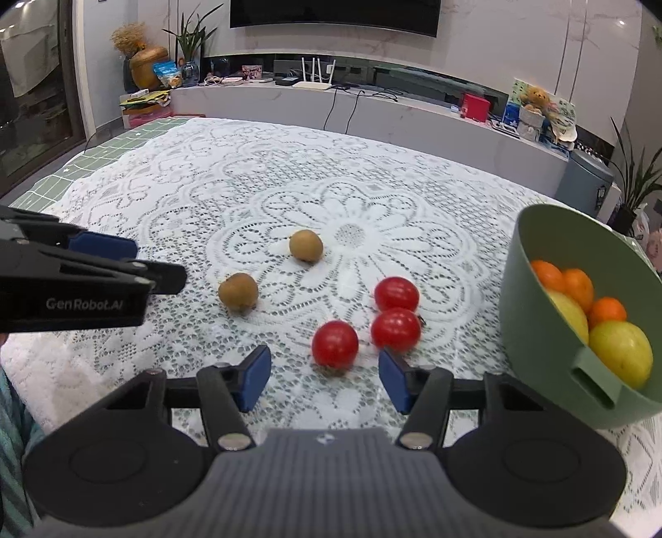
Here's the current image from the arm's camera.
### Should a rope on the green bowl at (545, 354) be pulled leftwards to centre it in the frame?
yes

### Starting at the middle of the photo, does the path to the green bowl at (545, 354) head away from or towards the right border?
towards

